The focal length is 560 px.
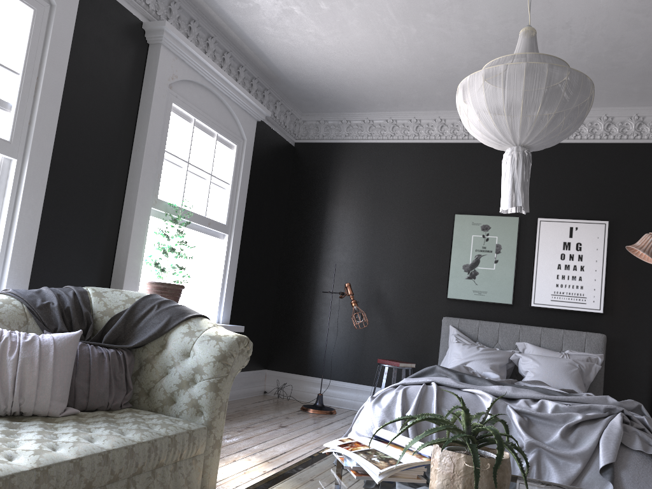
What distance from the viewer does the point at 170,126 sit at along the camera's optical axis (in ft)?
17.2

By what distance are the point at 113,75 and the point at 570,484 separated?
14.9 ft

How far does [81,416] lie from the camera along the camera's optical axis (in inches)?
118

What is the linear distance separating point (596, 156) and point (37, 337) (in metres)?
6.17

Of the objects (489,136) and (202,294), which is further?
(202,294)

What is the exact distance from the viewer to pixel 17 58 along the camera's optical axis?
3.69 metres

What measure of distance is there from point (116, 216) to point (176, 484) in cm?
258

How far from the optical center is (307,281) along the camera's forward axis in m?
7.65

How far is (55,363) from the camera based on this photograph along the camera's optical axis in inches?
114

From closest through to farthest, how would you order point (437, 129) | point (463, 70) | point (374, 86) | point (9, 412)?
point (9, 412)
point (463, 70)
point (374, 86)
point (437, 129)

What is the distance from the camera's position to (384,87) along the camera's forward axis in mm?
6732

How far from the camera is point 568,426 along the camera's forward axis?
3.87m

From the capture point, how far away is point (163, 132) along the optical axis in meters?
5.11

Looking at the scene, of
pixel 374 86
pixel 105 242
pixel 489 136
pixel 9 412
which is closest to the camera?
pixel 9 412

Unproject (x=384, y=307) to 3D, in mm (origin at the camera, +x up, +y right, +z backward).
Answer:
(-667, 747, -7236)

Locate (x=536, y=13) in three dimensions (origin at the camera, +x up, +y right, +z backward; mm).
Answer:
(2085, 1807, -4848)

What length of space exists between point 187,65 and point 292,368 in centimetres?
408

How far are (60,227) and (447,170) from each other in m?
4.71

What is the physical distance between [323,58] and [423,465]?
16.8ft

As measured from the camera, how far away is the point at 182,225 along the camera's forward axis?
5164 mm

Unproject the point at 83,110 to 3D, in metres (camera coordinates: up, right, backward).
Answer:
(1.12, -1.87, -4.35)

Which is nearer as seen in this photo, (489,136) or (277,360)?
(489,136)

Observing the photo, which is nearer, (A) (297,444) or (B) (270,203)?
(A) (297,444)
